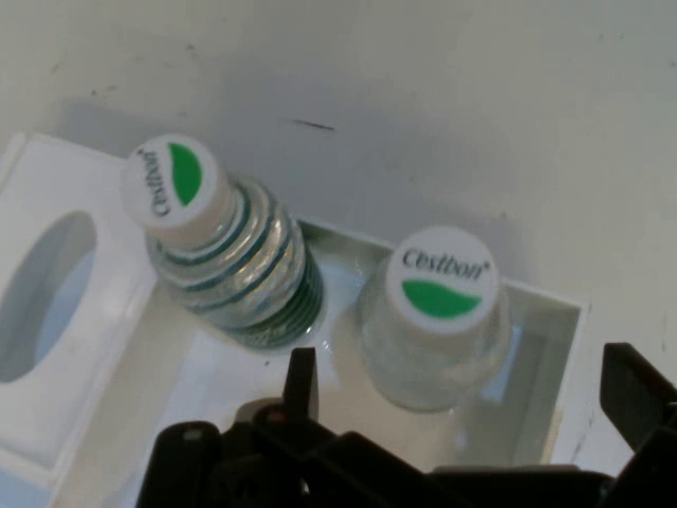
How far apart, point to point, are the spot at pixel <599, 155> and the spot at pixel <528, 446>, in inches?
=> Around 7.1 inches, point to point.
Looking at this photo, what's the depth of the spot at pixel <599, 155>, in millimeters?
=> About 388 millimeters.
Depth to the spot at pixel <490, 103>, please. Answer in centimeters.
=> I'd say 40.8 centimeters.
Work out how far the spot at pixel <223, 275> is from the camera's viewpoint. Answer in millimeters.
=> The camera is 231 millimeters from the spot at pixel <223, 275>.
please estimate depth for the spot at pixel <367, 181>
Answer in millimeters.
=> 401 millimeters or so.
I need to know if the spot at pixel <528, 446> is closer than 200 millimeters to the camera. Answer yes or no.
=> No.
